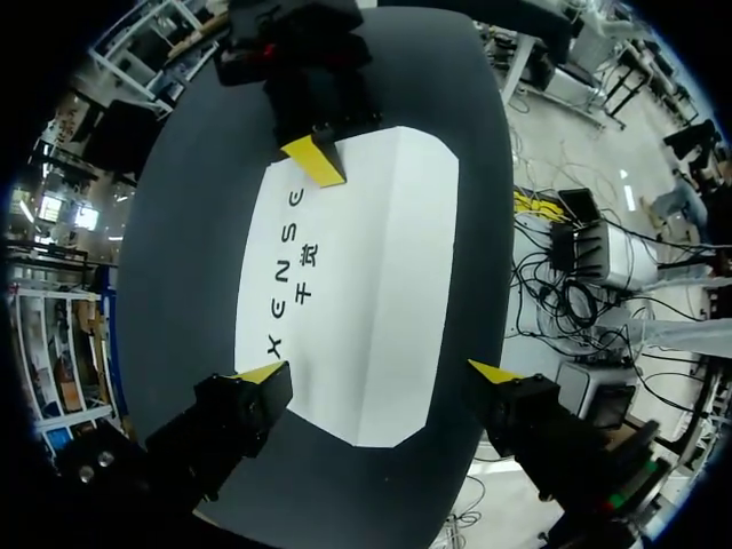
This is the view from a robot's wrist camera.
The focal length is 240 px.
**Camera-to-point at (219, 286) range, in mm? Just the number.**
243

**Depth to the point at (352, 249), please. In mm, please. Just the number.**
132

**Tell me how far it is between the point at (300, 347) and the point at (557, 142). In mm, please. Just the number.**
1532

